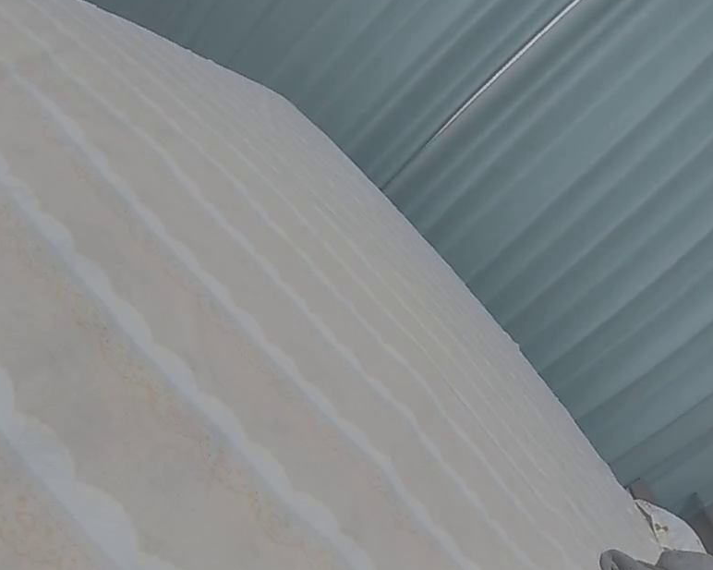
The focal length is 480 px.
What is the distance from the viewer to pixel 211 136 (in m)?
0.48

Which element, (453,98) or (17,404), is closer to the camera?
(17,404)

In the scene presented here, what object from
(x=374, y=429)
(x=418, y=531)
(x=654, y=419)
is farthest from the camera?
(x=654, y=419)

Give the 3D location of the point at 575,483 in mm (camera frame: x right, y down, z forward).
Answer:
(336, 275, 650)

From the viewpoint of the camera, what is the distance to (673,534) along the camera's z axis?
1036 millimetres

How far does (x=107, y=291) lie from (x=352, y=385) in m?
0.16

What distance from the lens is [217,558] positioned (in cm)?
13.2

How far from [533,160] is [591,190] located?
0.19m

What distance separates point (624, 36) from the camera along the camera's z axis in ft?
4.40

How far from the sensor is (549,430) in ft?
2.51

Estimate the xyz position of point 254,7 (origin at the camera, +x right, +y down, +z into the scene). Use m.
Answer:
(-0.317, -0.978, 1.602)

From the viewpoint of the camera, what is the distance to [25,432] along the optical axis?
0.375 feet

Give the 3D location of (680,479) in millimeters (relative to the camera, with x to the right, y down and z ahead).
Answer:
(1145, 591, 1422)

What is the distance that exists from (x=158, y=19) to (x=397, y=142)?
41.06 inches

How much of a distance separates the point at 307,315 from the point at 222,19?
168.8 centimetres

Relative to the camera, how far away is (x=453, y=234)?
1.54 meters

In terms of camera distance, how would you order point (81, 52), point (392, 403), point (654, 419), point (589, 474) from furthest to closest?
point (654, 419) → point (589, 474) → point (81, 52) → point (392, 403)

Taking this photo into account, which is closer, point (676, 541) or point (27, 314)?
point (27, 314)

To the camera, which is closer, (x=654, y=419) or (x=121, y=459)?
(x=121, y=459)

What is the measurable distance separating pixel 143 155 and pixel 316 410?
0.22m

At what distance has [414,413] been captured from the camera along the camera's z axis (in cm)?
34.2

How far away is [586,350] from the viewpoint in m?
1.47

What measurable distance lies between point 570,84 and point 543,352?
0.81m
